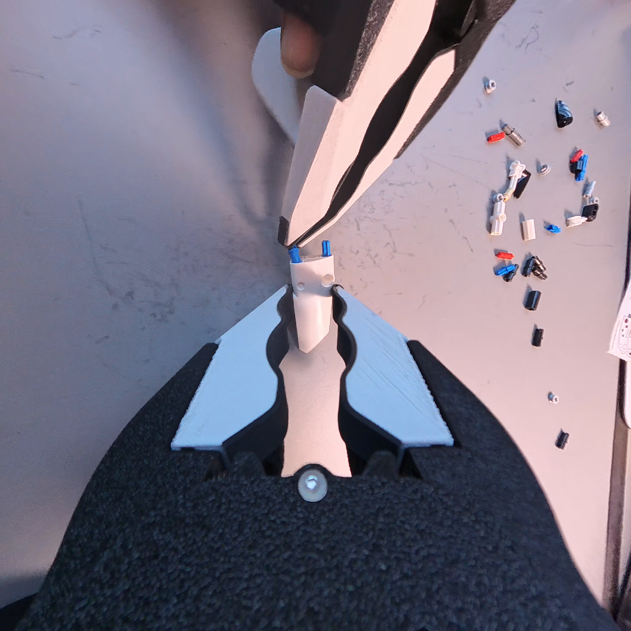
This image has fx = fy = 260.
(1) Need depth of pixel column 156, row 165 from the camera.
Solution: 13.1 cm
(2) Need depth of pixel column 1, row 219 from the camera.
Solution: 11.1 cm
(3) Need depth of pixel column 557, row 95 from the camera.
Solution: 23.6 cm
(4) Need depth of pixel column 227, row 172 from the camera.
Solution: 14.2 cm
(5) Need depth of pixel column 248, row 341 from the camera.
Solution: 9.5 cm
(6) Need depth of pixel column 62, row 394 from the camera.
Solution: 12.0 cm
